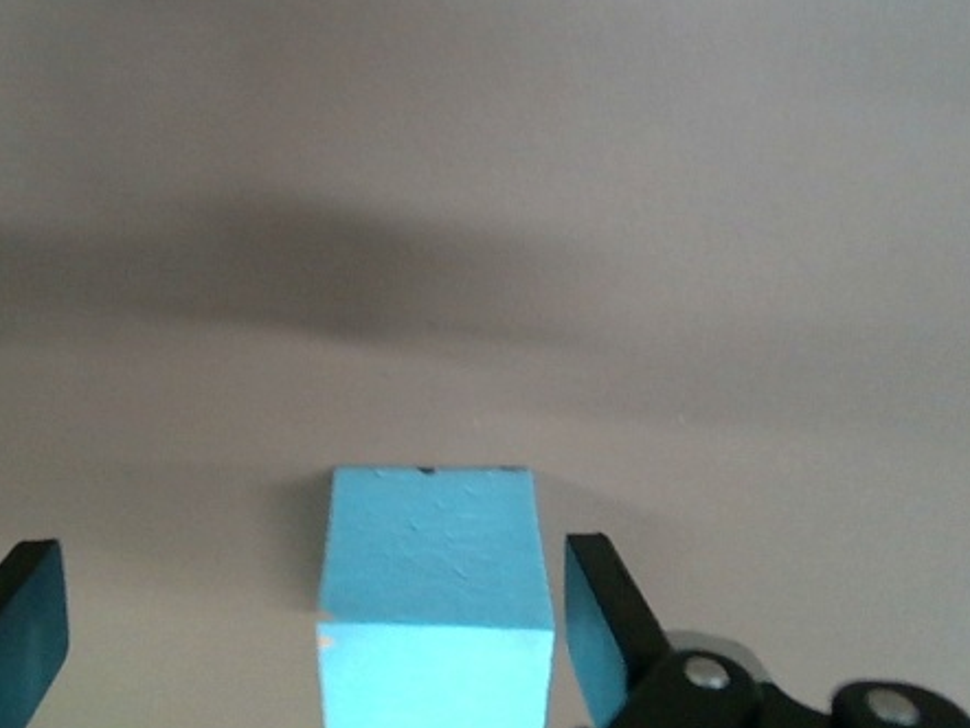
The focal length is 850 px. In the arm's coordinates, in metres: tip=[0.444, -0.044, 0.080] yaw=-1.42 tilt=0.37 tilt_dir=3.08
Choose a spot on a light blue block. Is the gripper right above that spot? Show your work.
Light blue block: at (433, 588)
Spot straight below the gripper: (356, 306)
Gap right in the picture ≈ 0.024 m
Gap up in the picture ≈ -0.064 m
Picture right, in the arm's axes = (cos(yaw), sin(yaw)) = (cos(-1.42), sin(-1.42)) = (0.150, -0.989)
Picture up, in the arm's axes = (-sin(yaw), cos(yaw)) = (0.989, 0.150)
Move = gap right × picture right + gap up × picture up = 0.024 × (0.150, -0.989) + (-0.064) × (0.989, 0.150) = (-0.060, -0.033) m
Goal = tip + move = (0.444, -0.044) + (-0.060, -0.033) = (0.384, -0.077) m
Length of the move = √((-0.060)² + (-0.033)²) = 0.068 m
Lined up (within 0.02 m)? 0.068 ≥ 0.02, so no
